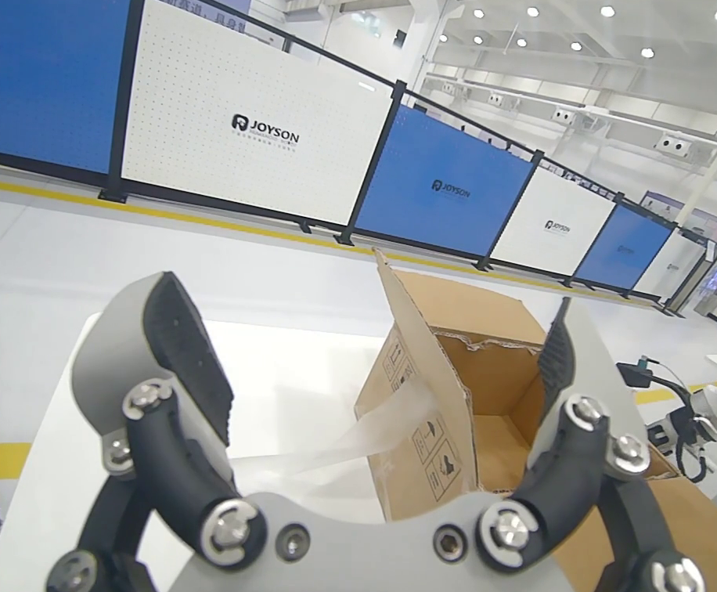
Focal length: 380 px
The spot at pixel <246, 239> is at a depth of two hundred thirty-seven centimetres.
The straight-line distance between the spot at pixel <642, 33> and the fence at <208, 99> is seven hundred eighty-six centimetres.
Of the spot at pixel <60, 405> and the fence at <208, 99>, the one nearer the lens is the spot at pixel <60, 405>.
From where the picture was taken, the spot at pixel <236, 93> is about two hundred nine centimetres away.
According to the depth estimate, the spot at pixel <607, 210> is three hundred eighty-four centimetres from the camera.
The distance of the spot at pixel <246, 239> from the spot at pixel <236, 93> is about eighty-five centimetres.
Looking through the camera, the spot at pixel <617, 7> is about five hundred fifty-eight centimetres away.
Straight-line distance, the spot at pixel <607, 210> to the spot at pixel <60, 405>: four hundred sixty-eight centimetres.
